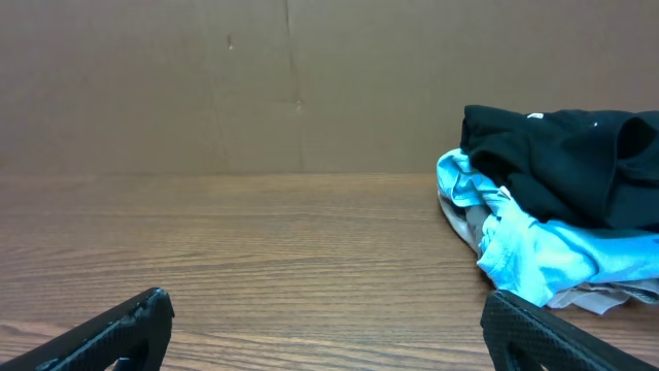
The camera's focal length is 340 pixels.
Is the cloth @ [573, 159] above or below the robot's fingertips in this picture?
above
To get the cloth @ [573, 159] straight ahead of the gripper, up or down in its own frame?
down
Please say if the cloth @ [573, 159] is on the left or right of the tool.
right
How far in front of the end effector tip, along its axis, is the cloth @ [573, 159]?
0.219 m
